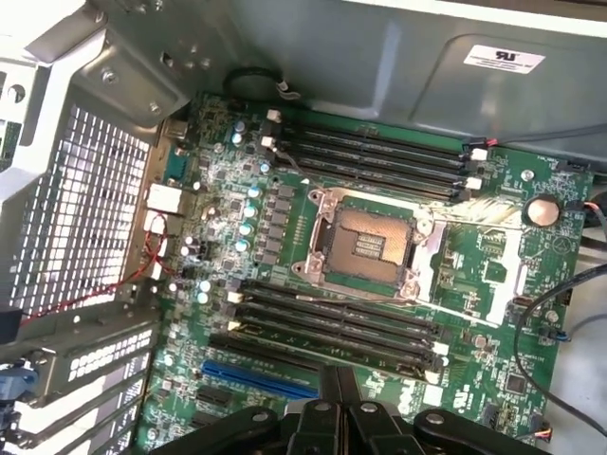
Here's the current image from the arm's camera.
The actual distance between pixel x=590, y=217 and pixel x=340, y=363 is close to 21 cm.
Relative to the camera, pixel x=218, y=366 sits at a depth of 28 cm.
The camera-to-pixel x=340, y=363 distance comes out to 27 cm.
